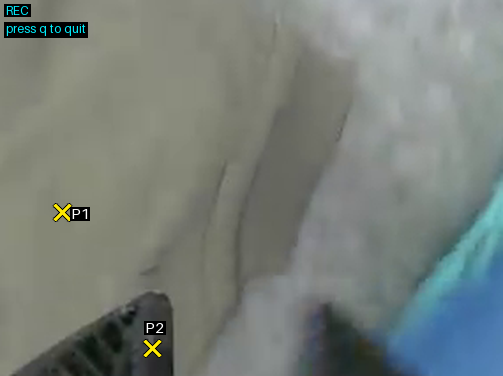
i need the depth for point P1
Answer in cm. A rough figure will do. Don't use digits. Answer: Nineteen centimetres.
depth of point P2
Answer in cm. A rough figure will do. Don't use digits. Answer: Twelve centimetres.
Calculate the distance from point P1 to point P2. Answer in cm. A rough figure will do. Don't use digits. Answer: Eight centimetres.
